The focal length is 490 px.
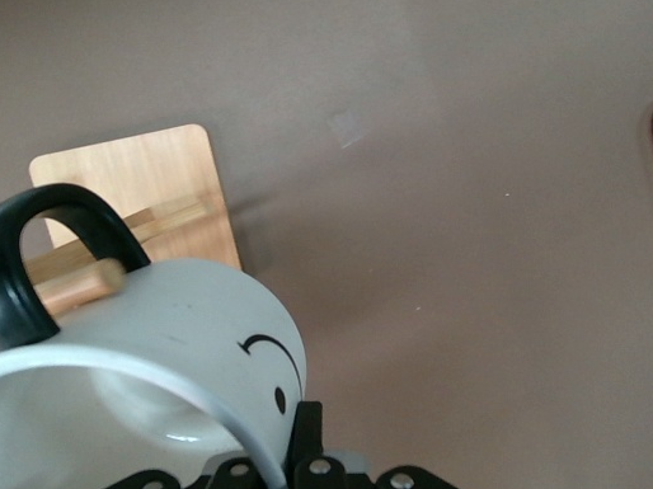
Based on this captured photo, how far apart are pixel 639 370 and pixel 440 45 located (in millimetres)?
413

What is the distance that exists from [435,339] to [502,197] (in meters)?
0.160

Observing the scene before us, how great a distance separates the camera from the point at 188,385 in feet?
0.345

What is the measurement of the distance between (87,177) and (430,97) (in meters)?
0.323

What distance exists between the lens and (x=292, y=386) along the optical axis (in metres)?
0.149

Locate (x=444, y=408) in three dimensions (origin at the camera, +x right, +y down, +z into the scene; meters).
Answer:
(0.125, 0.175, 0.525)

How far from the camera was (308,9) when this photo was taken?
0.439 metres

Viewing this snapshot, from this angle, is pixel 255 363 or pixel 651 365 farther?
pixel 651 365

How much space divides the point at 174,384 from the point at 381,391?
438 millimetres

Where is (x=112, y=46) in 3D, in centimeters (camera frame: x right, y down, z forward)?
(-18.8, -17.4, 42.9)

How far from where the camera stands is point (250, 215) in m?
0.468

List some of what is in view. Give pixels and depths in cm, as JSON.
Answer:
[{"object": "cup", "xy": [167, 353], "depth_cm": 10.9}, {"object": "rack peg", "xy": [75, 290], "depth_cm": 13.6}]

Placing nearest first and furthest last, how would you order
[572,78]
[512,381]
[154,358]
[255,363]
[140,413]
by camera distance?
[154,358]
[255,363]
[140,413]
[572,78]
[512,381]

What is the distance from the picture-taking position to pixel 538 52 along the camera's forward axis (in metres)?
0.466

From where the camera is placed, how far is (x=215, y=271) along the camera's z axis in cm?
16.5

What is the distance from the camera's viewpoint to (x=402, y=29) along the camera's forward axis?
17.74 inches

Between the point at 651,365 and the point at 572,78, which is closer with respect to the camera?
the point at 572,78

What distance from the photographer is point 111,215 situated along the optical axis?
0.503ft
